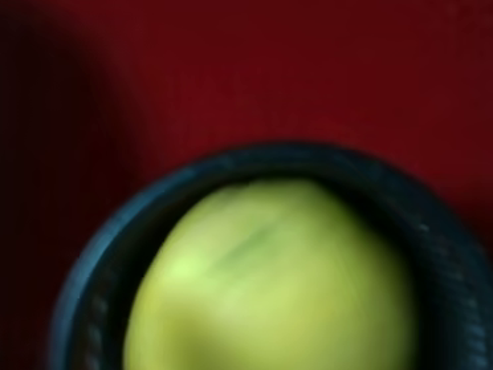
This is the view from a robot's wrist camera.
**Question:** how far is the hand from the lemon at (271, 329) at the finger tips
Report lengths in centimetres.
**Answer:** about 3.1 cm

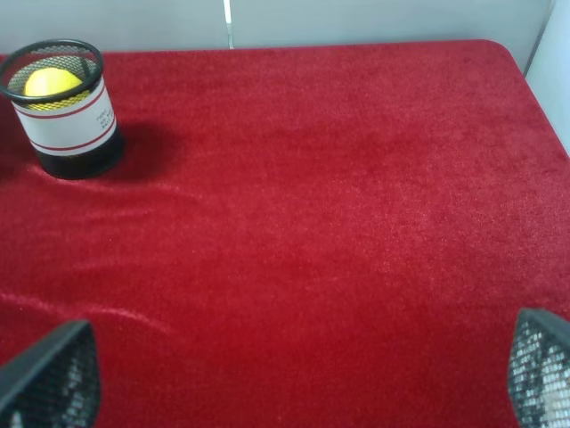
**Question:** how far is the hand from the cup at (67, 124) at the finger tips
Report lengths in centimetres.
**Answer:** about 40.2 cm

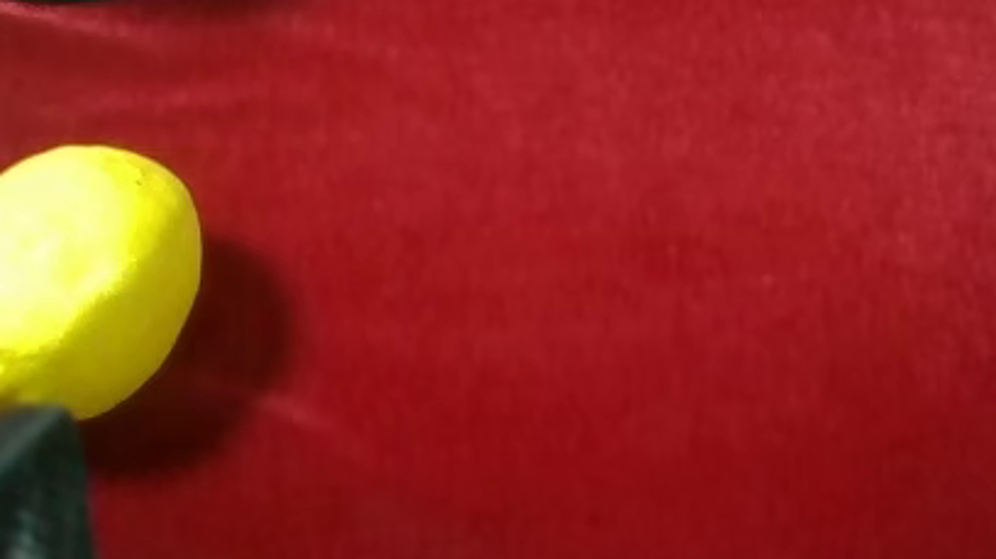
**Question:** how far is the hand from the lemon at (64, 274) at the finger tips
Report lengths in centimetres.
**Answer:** about 28.8 cm

